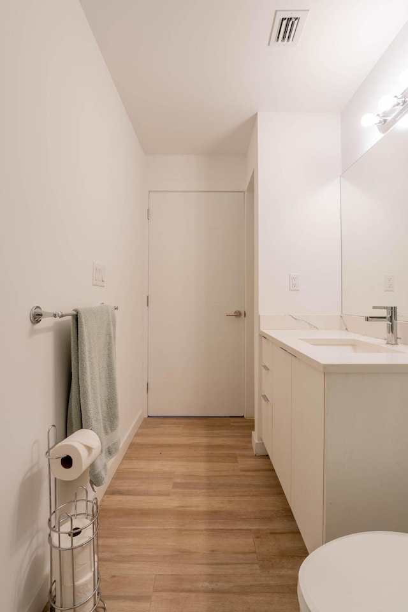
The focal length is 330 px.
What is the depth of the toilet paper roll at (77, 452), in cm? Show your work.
Opposite edges: (50, 472), (99, 439)
Real size ≈ 19.1 cm
Size in pixels = √((99 − 50)² + (472 − 439)²) = 59 px
Distance from the camera = focal length × real size / size in pixels = 330 × 19.1 / 59 = 106.8 cm
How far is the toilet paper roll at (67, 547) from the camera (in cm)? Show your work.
Opposite edges: (70, 517), (75, 584)
Real size ≈ 21.1 cm
Size in pixels = √((75 − 70)² + (584 − 517)²) = 67 px
Distance from the camera = focal length × real size / size in pixels = 330 × 21.1 / 67 = 103.9 cm
